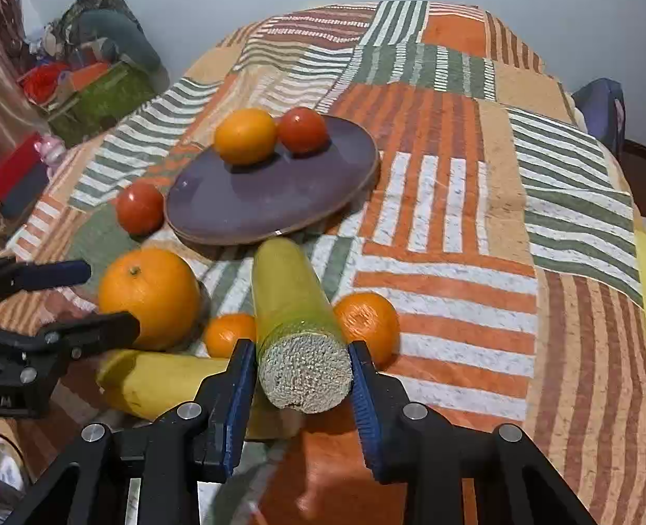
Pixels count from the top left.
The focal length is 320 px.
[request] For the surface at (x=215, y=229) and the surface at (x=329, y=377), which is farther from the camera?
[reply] surface at (x=215, y=229)
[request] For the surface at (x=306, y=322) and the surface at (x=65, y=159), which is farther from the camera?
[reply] surface at (x=65, y=159)
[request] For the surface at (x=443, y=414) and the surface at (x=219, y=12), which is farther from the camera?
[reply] surface at (x=219, y=12)
